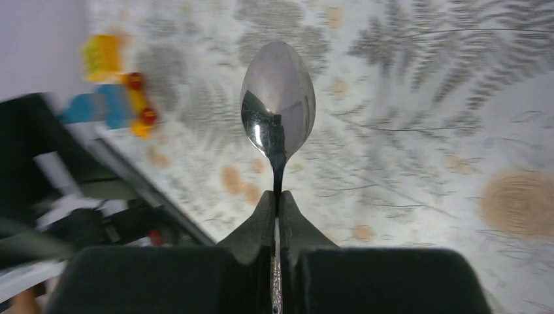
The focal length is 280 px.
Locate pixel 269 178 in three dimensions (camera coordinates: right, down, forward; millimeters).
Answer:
(-12, 21, 323)

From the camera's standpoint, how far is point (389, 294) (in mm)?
30

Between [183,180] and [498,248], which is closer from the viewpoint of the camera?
[498,248]

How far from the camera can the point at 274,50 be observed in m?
0.14

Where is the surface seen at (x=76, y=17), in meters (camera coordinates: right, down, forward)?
(-0.422, -0.297, 0.581)

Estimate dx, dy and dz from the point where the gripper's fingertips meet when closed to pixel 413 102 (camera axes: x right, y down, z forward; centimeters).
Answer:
(10.0, -6.1, 6.0)

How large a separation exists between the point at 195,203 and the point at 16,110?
252 millimetres

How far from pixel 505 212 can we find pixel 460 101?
3.16 inches

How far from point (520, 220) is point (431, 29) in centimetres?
14.0

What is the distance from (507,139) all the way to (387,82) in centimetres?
8.8

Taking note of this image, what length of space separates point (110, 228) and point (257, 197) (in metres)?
0.30

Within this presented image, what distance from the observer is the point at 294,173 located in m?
0.30

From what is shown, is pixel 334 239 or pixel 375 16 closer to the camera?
pixel 375 16

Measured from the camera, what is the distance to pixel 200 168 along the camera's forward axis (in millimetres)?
409

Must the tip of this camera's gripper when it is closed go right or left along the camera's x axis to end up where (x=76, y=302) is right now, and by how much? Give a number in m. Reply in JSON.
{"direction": "left", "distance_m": 0.021}

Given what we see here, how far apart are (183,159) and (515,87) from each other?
0.40 metres

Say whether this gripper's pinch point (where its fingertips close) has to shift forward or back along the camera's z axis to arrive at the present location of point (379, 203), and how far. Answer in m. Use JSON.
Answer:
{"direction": "forward", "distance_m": 0.094}

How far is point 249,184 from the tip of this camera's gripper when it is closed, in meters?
0.20

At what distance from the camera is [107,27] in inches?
20.26

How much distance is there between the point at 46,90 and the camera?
0.60 metres

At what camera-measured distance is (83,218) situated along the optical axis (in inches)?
18.07

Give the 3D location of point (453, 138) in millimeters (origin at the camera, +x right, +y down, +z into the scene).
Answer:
(122, -15, 197)

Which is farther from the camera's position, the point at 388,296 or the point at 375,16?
the point at 375,16

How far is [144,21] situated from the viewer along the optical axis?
1.404 feet

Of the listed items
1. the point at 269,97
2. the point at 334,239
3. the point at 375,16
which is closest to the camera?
the point at 269,97

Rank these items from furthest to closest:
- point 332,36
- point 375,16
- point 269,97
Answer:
point 332,36 > point 375,16 > point 269,97

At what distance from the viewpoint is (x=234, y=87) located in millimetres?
329
